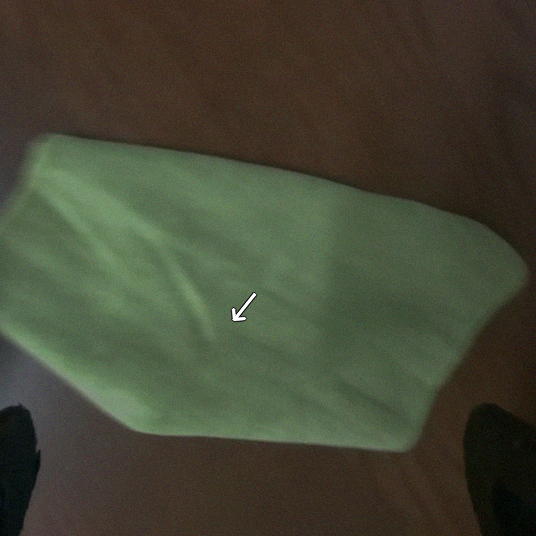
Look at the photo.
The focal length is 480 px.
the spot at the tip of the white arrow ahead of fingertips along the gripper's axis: 20.0cm.
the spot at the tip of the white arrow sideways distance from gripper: Left: 0.7cm.
